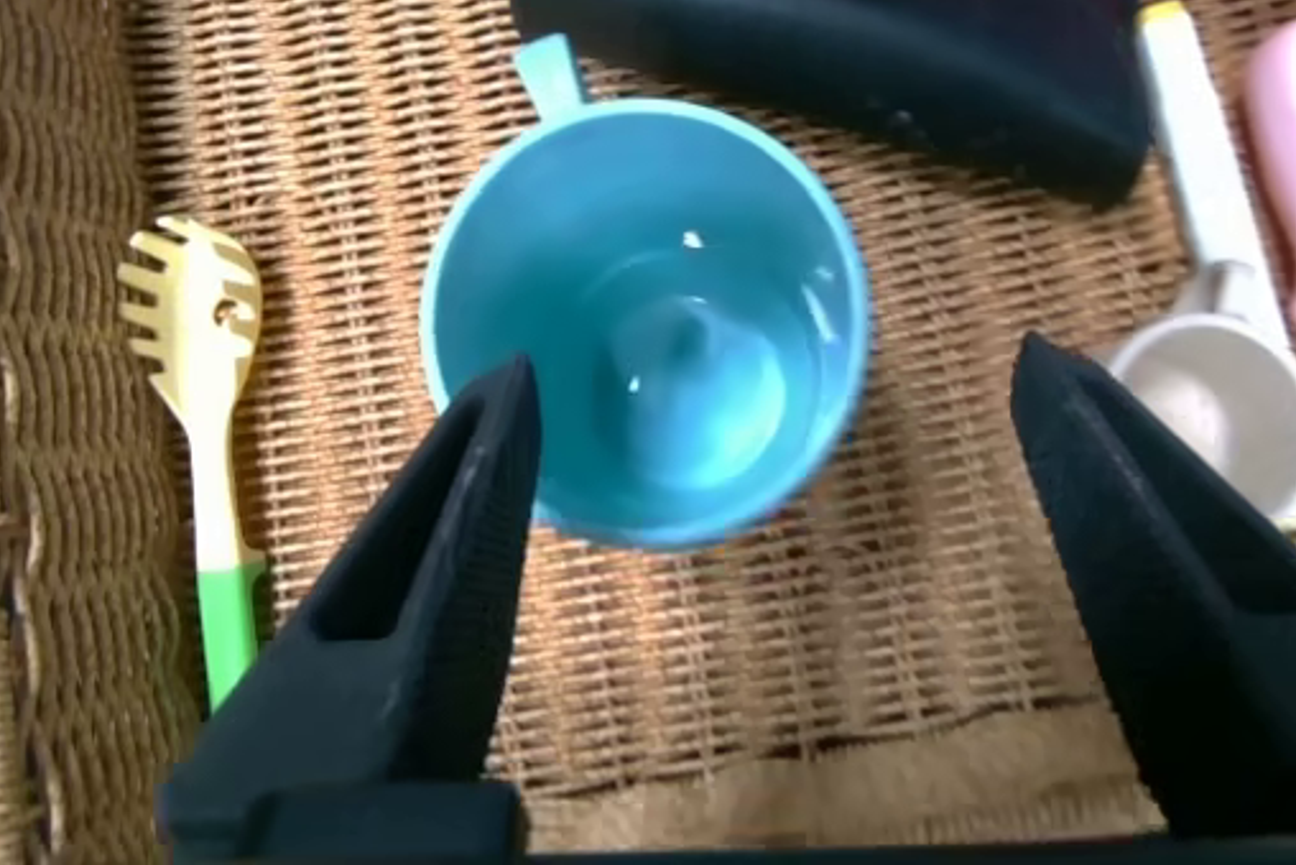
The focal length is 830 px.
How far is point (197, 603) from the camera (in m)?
0.232
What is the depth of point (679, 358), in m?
0.235
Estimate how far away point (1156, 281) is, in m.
0.238
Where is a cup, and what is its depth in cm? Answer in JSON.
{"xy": [649, 330], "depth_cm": 23.6}
